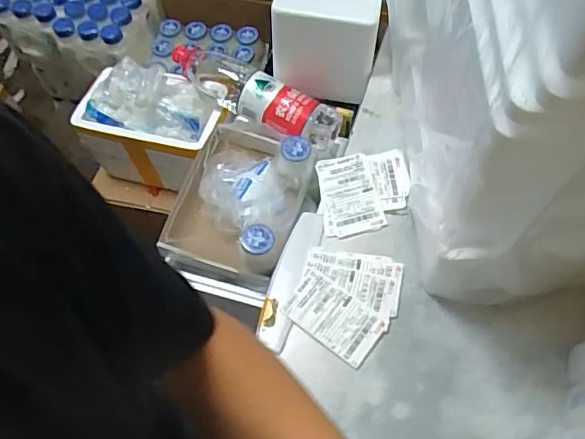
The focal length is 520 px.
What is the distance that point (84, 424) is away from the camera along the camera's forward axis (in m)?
0.261

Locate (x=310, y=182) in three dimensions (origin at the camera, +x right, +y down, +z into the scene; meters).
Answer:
(0.034, -0.065, 0.912)

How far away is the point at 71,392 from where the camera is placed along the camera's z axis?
25.2 centimetres

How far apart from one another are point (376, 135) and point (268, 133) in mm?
181

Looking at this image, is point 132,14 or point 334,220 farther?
point 132,14

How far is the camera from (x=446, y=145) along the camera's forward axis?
0.494m

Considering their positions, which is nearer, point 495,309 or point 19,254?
point 19,254

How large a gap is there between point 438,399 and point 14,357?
538mm

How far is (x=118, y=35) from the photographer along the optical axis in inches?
42.32

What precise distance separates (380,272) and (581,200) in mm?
337

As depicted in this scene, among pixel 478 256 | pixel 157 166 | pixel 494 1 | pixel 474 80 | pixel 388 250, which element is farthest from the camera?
pixel 157 166

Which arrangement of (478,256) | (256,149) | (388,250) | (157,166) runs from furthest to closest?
1. (157,166)
2. (256,149)
3. (388,250)
4. (478,256)

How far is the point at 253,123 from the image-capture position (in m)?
0.892

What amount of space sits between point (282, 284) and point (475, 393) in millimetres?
313

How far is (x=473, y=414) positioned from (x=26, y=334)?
0.552 meters

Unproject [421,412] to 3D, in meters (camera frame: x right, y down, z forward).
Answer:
(0.161, 0.239, 0.638)

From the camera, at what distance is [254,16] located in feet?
3.580

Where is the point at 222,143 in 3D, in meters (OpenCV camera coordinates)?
(-0.117, -0.128, 0.903)

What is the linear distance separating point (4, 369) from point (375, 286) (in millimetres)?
542

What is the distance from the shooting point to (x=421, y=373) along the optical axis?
0.656m

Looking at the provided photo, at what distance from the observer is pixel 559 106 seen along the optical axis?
0.297 meters

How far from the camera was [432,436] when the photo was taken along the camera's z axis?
2.049 ft

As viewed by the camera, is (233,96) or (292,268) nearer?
(292,268)
